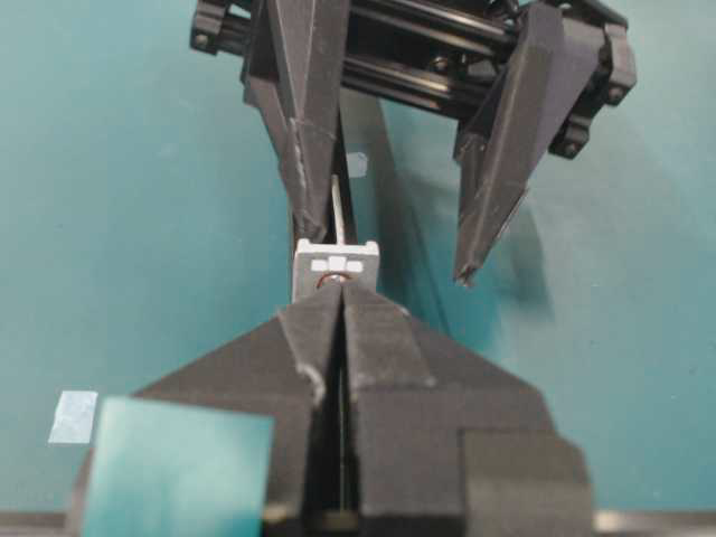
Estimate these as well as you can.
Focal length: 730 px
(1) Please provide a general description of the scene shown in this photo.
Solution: The photo looks down past dark gripper fingers in the foreground towards a small, light grey object with white markings at their tips. Another dark, two-fingered gripper reaches in from the top, with one of its fingers close to the same object. The background is a plain blue-green surface with small pieces of pale tape on it.
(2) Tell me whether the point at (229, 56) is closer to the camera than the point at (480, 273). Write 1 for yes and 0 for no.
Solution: 0
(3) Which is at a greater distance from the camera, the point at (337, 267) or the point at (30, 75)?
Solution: The point at (30, 75), I'd say.
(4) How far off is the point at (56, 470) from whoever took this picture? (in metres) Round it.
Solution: Around 0.19 m.
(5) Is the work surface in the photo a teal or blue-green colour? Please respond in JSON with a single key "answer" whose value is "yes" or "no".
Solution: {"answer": "yes"}
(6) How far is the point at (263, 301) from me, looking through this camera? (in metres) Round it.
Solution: About 0.24 m from the camera.
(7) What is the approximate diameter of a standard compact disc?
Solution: About 12 centimetres.
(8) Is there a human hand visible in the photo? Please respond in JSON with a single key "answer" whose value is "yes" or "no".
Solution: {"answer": "no"}
